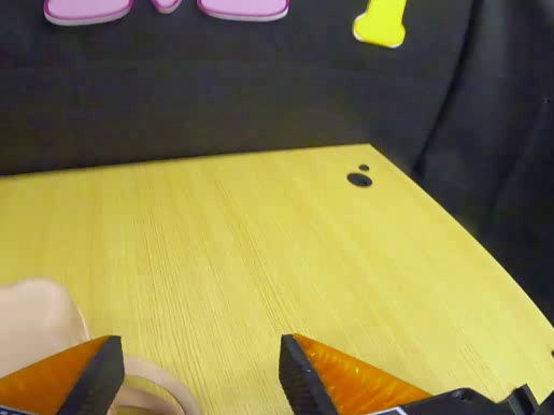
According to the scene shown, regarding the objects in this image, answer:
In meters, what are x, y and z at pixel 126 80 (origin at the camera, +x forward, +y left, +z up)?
(0.443, 0.215, 0.212)

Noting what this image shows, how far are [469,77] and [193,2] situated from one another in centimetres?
73.5

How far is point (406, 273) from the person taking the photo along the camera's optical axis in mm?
576

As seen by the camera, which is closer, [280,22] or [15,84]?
[15,84]

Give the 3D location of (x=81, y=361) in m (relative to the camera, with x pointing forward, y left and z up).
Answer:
(0.110, 0.074, -0.072)

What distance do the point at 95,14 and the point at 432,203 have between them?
78.1cm

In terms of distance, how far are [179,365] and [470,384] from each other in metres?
0.43

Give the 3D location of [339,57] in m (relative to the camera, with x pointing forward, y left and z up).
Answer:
(0.565, -0.122, 0.299)

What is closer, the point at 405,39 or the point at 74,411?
the point at 74,411

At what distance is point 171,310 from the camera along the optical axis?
1.461ft

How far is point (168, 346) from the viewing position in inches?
15.70

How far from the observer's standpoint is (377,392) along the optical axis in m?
0.10

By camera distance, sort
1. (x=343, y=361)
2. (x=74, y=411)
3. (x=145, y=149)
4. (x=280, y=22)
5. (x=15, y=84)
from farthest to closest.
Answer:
(x=145, y=149) → (x=280, y=22) → (x=15, y=84) → (x=343, y=361) → (x=74, y=411)

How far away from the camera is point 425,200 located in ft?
2.52

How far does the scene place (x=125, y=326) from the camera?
0.41 m

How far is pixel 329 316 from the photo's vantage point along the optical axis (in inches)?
19.00

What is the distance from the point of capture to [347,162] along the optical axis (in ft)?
2.72

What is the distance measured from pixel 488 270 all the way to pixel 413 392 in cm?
65.3

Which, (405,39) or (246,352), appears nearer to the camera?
(246,352)

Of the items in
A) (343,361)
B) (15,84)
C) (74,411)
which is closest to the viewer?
(74,411)

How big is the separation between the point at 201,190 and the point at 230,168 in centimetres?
10.4

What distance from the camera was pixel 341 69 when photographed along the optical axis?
1.934 feet

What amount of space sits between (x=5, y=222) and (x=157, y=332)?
1.214 feet
